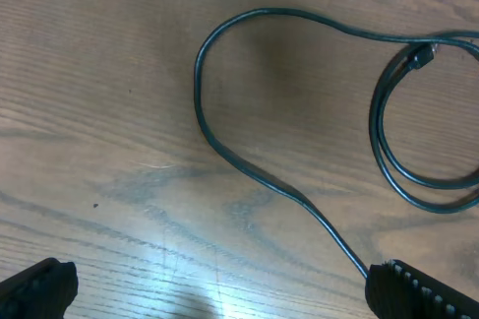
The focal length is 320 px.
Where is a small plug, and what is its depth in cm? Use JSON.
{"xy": [422, 55], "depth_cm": 29.1}
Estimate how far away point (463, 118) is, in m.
0.290
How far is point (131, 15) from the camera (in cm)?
28.9
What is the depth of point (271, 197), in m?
0.280
